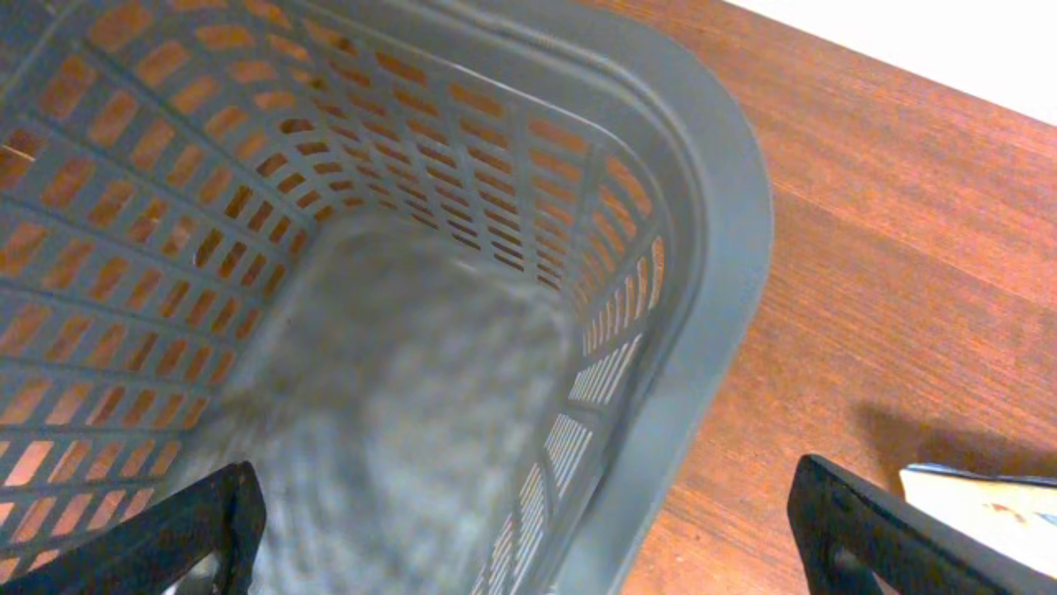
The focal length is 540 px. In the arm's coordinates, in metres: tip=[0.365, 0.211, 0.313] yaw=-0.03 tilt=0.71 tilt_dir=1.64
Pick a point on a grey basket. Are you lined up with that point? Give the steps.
Grey basket: pixel (725, 248)
Going straight down, the gripper lands at: (565, 447)
Offset right in the image ≈ 0.049 m
Offset up in the image ≈ 0.058 m
Image right, in the arm's axes = (cos(yaw), sin(yaw)) = (cos(-0.03), sin(-0.03)) = (1.000, -0.030)
Image up, in the arm's axes = (-sin(yaw), cos(yaw)) = (0.030, 1.000)
Move = offset right × image right + offset up × image up = 0.049 × (1.000, -0.030) + 0.058 × (0.030, 1.000) = (0.051, 0.057) m
New position = tip + move = (0.365, 0.211) + (0.051, 0.057) = (0.416, 0.268) m
Distance to move = √(0.051² + 0.057²) = 0.076 m
Lined up (within 0.02 m)? 0.076 ≥ 0.02, so no
